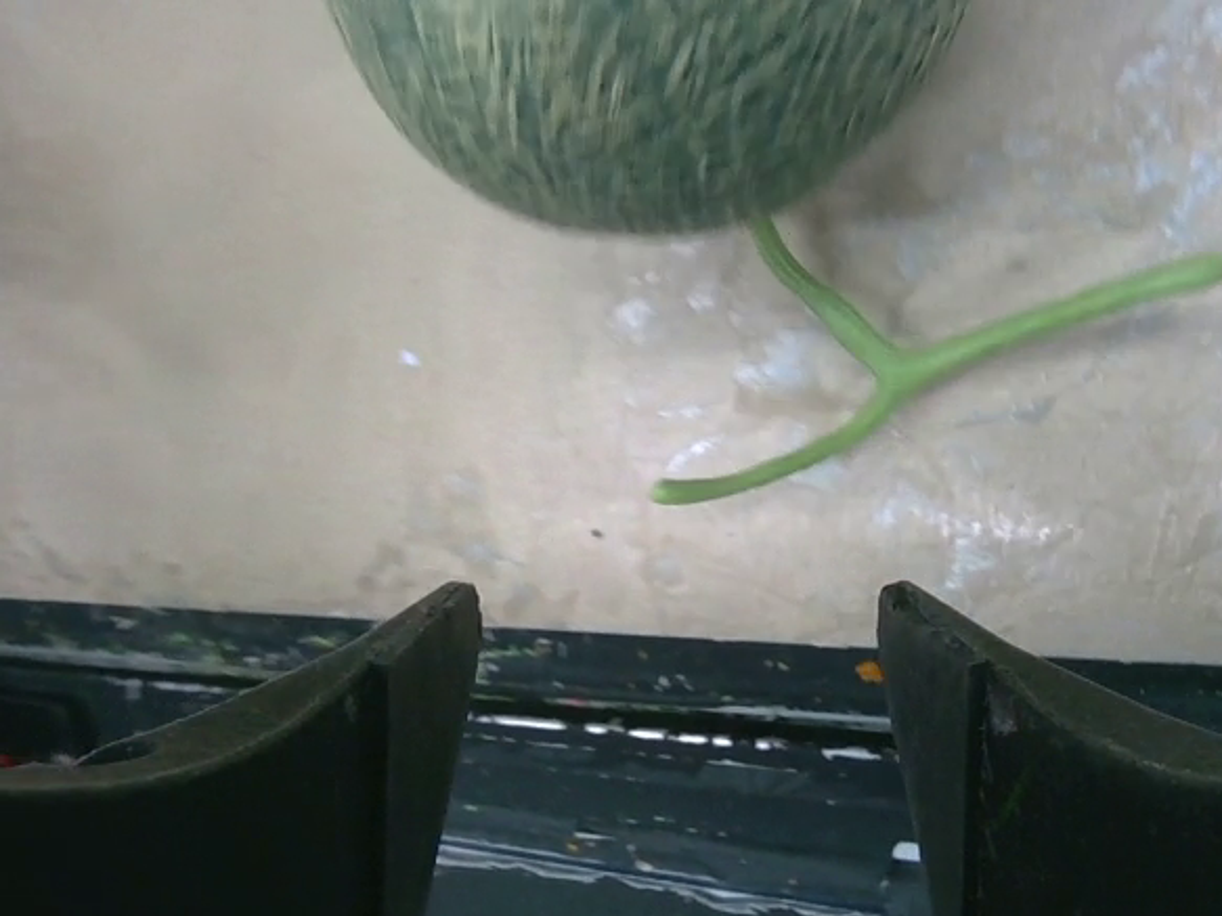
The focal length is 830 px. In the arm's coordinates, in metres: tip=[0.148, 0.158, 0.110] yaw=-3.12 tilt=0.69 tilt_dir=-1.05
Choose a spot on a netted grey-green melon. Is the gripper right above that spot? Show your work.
Netted grey-green melon: pixel (636, 116)
Where the gripper would land: (807, 473)
Gap right in the picture: about -0.005 m
Gap up in the picture: about 0.080 m
Picture right, in the arm's axes = (cos(yaw), sin(yaw)) = (cos(-3.12), sin(-3.12)) = (-1.000, -0.022)
Picture up, in the arm's axes = (-sin(yaw), cos(yaw)) = (0.022, -1.000)
Move = gap right * picture right + gap up * picture up = -0.005 * (-1.000, -0.022) + 0.080 * (0.022, -1.000) = (0.007, -0.080) m
New position = tip + move = (0.148, 0.158) + (0.007, -0.080) = (0.155, 0.078) m
Distance to move = sqrt(0.007^2 + (-0.080)^2) = 0.080 m
Lined up (within 0.02 m)? 0.080 >= 0.02, so no
